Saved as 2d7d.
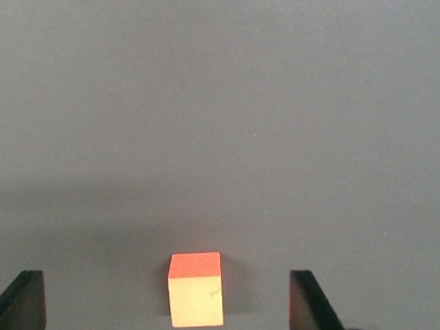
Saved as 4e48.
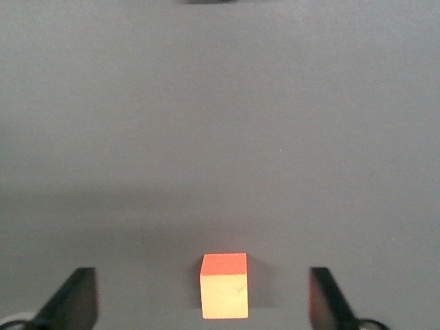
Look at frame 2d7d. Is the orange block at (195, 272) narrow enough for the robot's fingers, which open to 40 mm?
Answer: no
